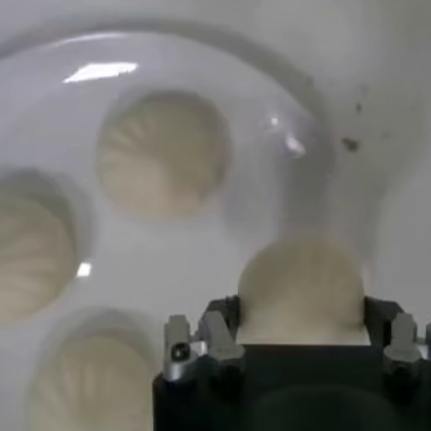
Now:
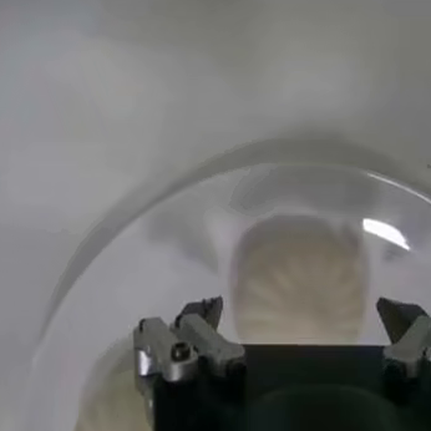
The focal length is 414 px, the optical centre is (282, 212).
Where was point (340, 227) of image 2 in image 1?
[208, 108]
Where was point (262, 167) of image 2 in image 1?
[137, 34]
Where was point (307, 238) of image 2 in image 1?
[176, 113]
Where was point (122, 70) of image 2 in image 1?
out of view
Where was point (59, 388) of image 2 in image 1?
out of view
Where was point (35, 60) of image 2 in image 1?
out of view
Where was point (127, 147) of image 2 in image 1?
out of view
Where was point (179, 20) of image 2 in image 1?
out of view
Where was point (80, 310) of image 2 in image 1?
out of view
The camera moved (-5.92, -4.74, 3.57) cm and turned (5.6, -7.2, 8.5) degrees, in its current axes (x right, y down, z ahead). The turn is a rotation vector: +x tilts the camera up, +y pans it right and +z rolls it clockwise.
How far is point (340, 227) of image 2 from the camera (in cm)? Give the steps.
Same point in image 1: (208, 108)
Lens distortion: small
With the camera's turn undone = (208, 108) rotated by (-5.6, 7.2, -8.5) degrees = (250, 159)
Shift in x = 250 - 340 = -90 px
Pixels from centre = 250 - 282 = -32 px
Depth = (focal length × move right - pixels from centre × move ahead) / shift = (414 × (-5.92) - (-32) × 3.57) / (-90) = (-2450.88 - (-114.24)) / (-90) = -2336.64 / (-90) = 26.0 cm
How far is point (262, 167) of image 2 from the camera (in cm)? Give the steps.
Same point in image 1: (137, 34)
Lens distortion: small
With the camera's turn undone = (137, 34) rotated by (-5.6, 7.2, -8.5) degrees = (177, 103)
Shift in x = 177 - 262 = -85 px
Pixels from centre = 177 - 282 = -105 px
Depth = (focal length × move right - pixels from centre × move ahead) / shift = (414 × (-5.92) - (-105) × 3.57) / (-85) = (-2450.88 - (-374.85)) / (-85) = -2076.03 / (-85) = 24.4 cm
